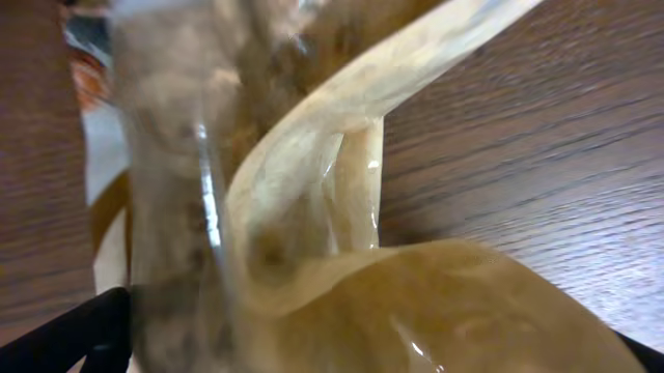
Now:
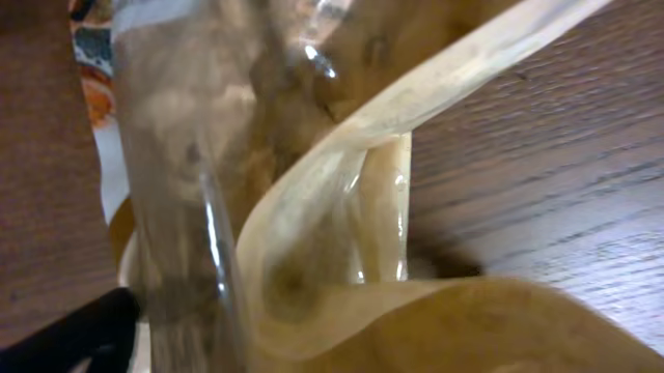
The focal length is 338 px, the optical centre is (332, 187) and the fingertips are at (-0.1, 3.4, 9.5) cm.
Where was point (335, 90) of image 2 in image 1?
[312, 74]
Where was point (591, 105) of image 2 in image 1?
[541, 78]
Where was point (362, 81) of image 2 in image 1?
[334, 65]
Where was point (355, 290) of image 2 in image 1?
[328, 261]
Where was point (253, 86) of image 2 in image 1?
[239, 70]
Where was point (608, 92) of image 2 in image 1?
[556, 67]
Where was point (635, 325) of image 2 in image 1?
[583, 283]
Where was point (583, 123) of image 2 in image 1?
[535, 95]
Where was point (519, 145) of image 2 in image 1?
[477, 115]
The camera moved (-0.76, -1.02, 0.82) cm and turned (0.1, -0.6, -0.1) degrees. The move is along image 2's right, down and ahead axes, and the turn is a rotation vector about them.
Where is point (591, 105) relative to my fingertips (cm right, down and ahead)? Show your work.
Match in image 1: (541, 78)
Lens distortion: small
With the camera's turn undone = (541, 78) rotated by (-0.1, 0.6, 0.1) degrees = (546, 78)
Parallax in x = 546 − 591 = -45 px
Pixels from centre = 546 − 332 = 214 px
Depth = (focal length × move right − pixels from centre × move ahead) / parallax = (338 × (-0.76) − 214 × 0.82) / (-45) = (-256.88 − 175.48) / (-45) = -432.36 / (-45) = 9.6 cm
Right of the camera ≈ 7.5 cm
Down from the camera ≈ -2.4 cm
Offset = (right, down, depth) − fingertips = (7.5, -2.4, 9.6) − (-0.1, 3.4, 9.5) = (7.6, -5.8, 0.1) cm
Between the fingers? no
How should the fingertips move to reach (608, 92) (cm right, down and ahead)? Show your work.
Match in image 1: (556, 67)
Lens distortion: small
With the camera's turn undone = (556, 67) rotated by (-0.1, 0.6, 0.1) degrees = (561, 67)
Parallax in x = 561 − 608 = -47 px
Pixels from centre = 561 − 332 = 229 px
Depth = (focal length × move right − pixels from centre × move ahead) / parallax = (338 × (-0.76) − 229 × 0.82) / (-47) = (-256.88 − 187.78) / (-47) = -444.66 / (-47) = 9.5 cm
Right of the camera = (x − centre x) × depth / focal length = (608 − 332) × 9.5 / 338 = 7.8 cm
Down from the camera = (y − centre y) × depth / focal length = (92 − 187) × 9.5 / 338 = -2.7 cm
Offset = (right, down, depth) − fingertips = (7.8, -2.7, 9.5) − (-0.1, 3.4, 9.5) = (7.9, -6.1, 0.0) cm
Between the fingers? no
